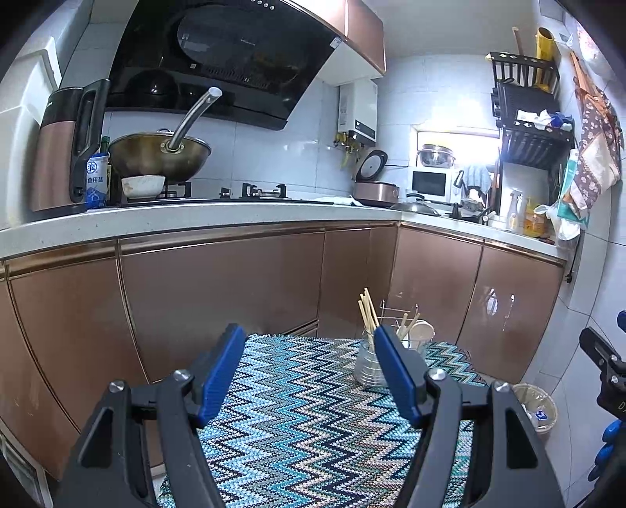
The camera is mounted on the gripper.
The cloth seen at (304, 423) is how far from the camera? I'd say 352 millimeters.
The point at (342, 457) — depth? Approximately 281 millimeters.
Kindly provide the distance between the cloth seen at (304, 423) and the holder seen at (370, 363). Best guess: 170 millimeters.
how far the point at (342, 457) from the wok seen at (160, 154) That's roughly 724 millimeters.
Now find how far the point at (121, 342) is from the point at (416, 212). Somewhere around 1245 millimeters.
